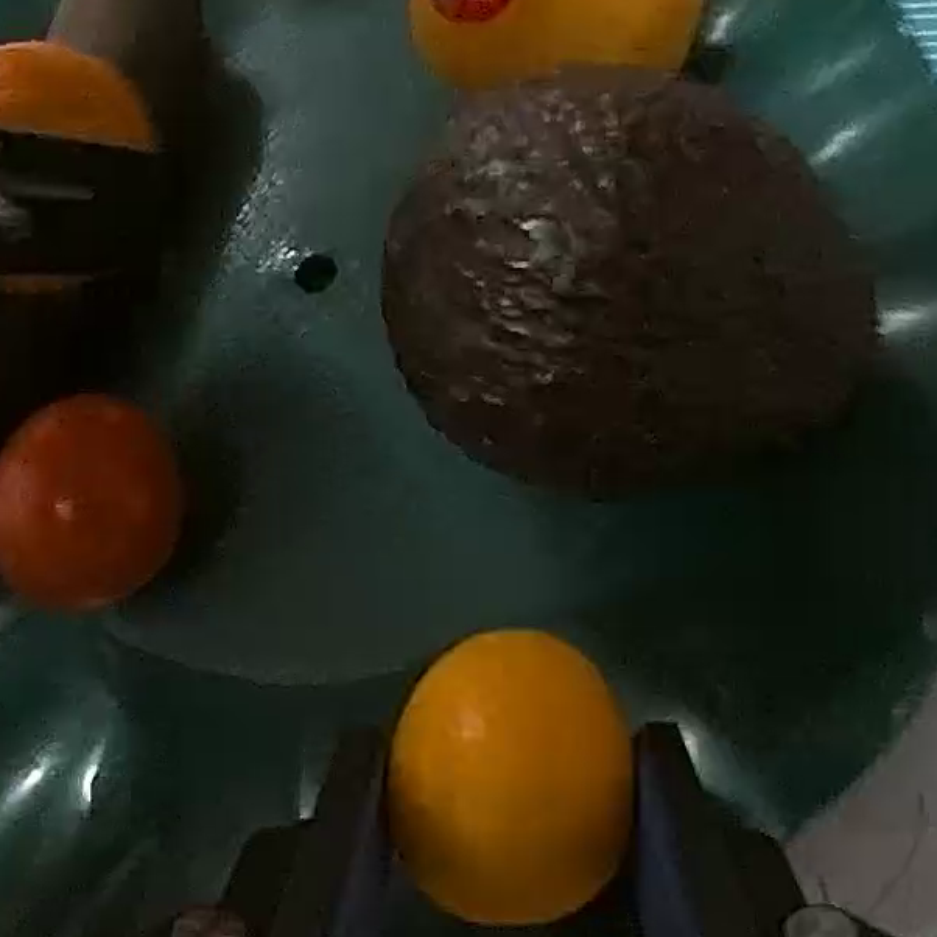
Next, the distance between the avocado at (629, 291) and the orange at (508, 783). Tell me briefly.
Straight line: 5.6 cm.
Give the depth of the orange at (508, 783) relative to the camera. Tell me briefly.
Roughly 10.4 cm from the viewpoint.
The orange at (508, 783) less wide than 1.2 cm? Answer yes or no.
no
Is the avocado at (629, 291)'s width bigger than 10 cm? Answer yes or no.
no
